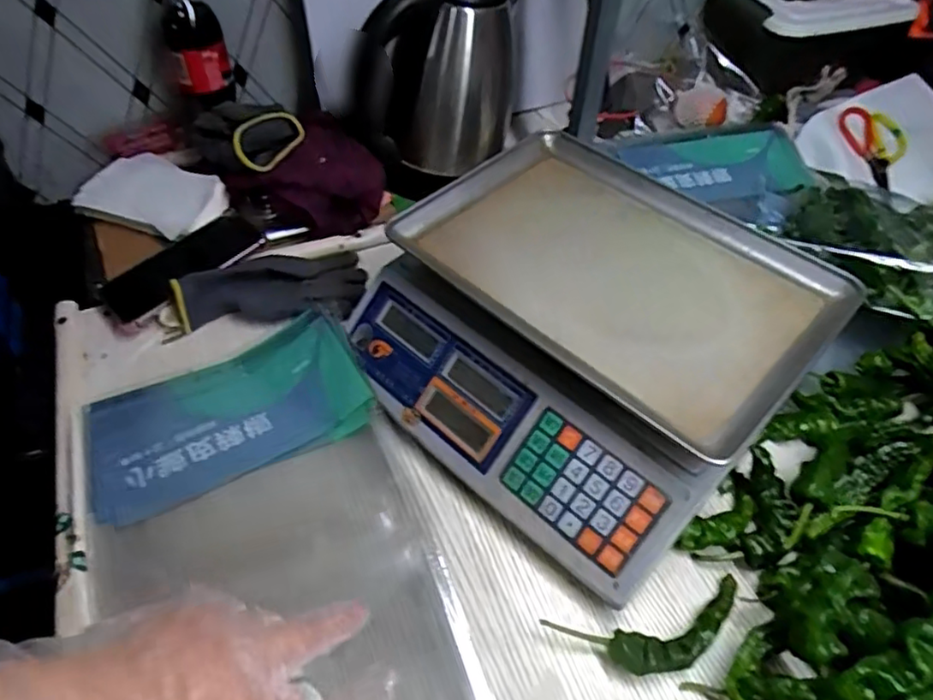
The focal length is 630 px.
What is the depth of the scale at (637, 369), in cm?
54.3
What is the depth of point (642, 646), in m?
0.424
